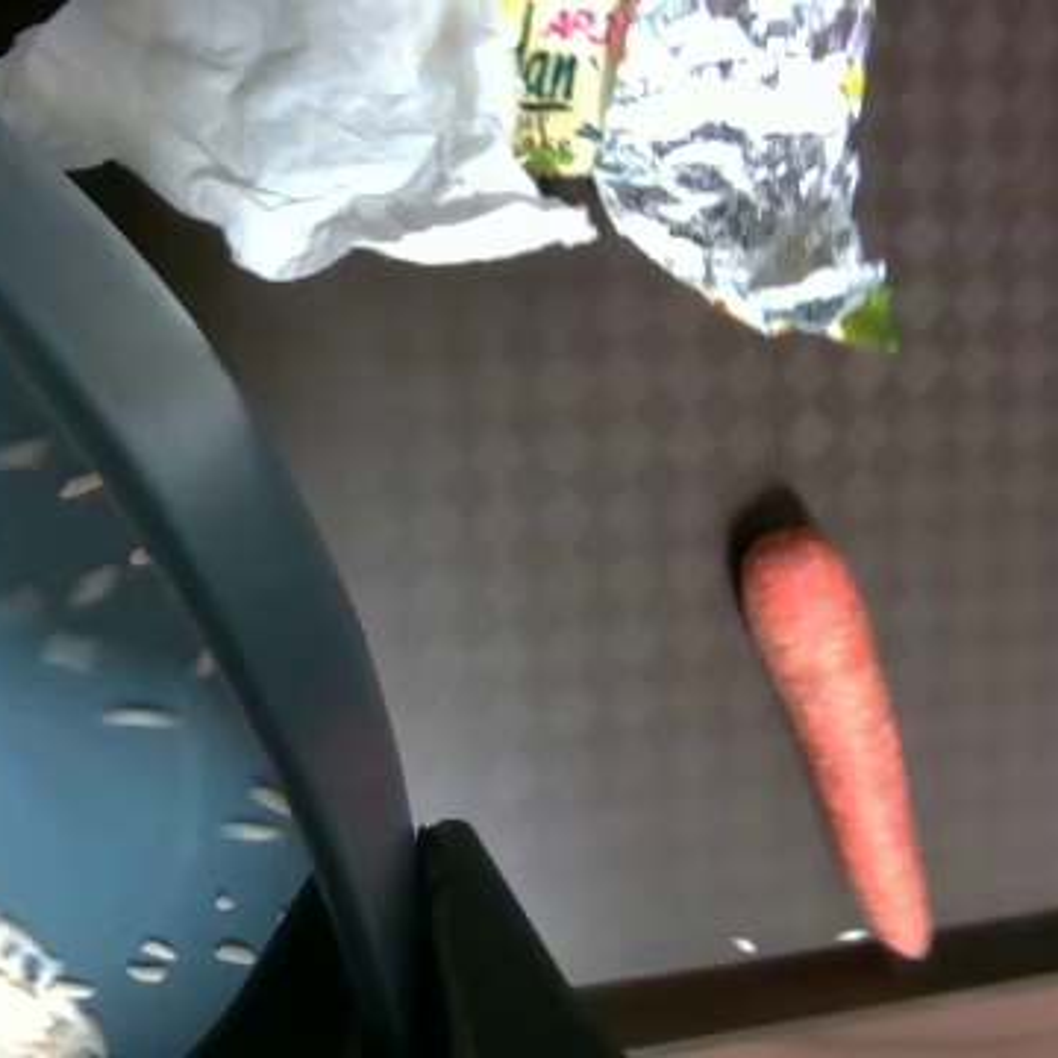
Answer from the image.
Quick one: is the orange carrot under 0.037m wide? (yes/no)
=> yes
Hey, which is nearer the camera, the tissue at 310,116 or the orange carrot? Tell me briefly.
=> Looks like the tissue.
